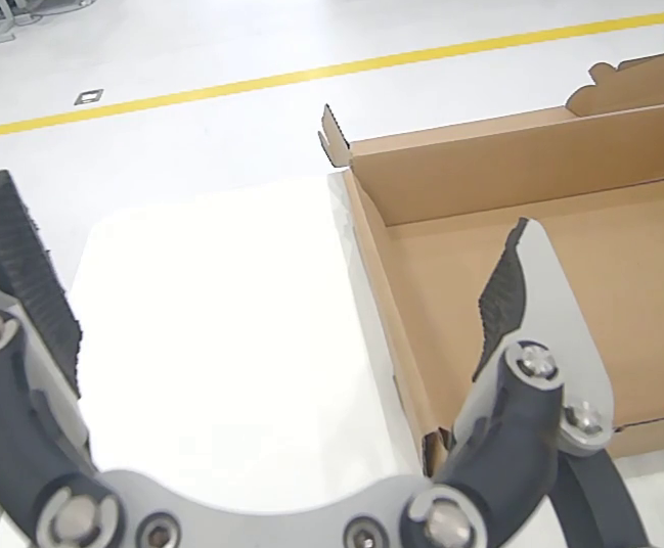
Relative to the camera, is the point at (476, 263) nearer than the point at (343, 37)? Return a boolean.
Answer:
True
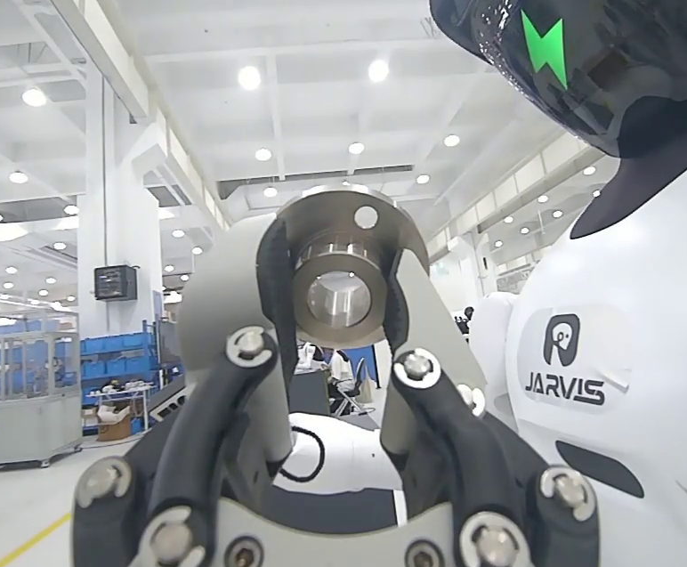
Relative to the camera, is the point at (1, 25) nearer than the point at (634, 433)? Return a boolean.
Answer:
False
